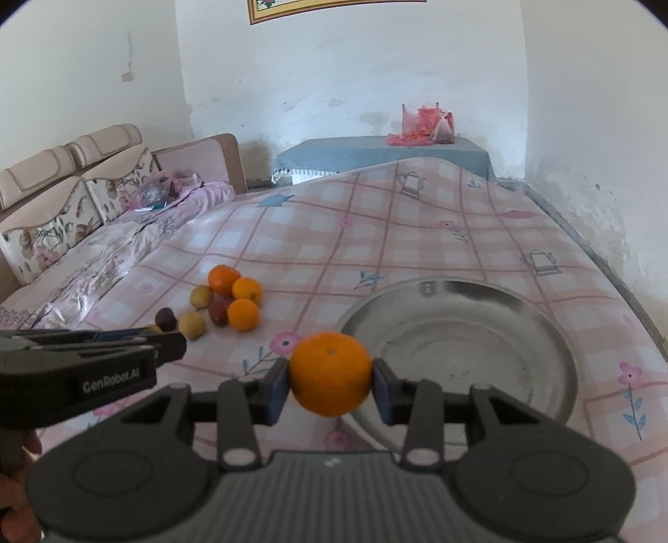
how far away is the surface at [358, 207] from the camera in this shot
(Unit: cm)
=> 47.9 cm.
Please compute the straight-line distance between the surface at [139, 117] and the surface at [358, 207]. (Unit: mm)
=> 2338 mm.
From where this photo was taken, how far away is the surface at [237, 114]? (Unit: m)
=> 2.265 m.
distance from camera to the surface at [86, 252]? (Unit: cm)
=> 104.5 cm.
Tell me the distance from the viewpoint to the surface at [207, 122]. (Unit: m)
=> 2.337 m.
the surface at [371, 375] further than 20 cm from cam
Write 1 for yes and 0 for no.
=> 0
